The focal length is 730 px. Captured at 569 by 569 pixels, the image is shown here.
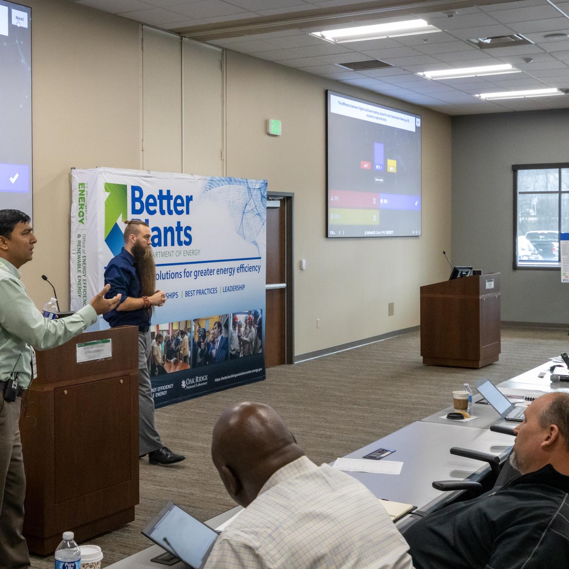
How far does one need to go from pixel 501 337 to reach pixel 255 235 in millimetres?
5189

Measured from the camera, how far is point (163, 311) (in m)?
6.45

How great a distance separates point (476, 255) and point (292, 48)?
6.32m

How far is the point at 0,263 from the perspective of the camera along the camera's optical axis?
301 centimetres

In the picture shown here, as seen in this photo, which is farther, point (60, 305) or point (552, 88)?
point (552, 88)

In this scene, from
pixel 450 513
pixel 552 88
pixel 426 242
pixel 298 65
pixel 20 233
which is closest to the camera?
pixel 450 513

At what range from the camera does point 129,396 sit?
378 centimetres

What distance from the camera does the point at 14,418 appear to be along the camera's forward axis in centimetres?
300

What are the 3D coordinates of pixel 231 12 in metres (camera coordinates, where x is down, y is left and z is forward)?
(-2.33, 0.46, 6.24)

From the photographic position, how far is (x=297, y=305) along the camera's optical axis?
8.91 meters

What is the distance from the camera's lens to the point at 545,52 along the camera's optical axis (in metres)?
7.96

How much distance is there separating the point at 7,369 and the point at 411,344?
802 centimetres

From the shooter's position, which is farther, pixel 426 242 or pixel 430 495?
pixel 426 242

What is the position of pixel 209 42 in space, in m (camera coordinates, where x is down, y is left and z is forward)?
(-2.43, 0.76, 7.30)

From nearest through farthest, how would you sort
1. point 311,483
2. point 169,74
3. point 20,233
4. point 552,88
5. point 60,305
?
point 311,483, point 20,233, point 60,305, point 169,74, point 552,88

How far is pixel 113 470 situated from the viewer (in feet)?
12.0

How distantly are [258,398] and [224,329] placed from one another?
0.83m

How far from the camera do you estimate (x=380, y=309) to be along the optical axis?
424 inches

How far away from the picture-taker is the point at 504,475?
8.59ft

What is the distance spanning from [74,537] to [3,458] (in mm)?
756

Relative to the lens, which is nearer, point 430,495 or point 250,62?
point 430,495

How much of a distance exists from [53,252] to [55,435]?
2.65 meters

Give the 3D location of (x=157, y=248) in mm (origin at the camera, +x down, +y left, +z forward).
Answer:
(-310, 1110, 6344)
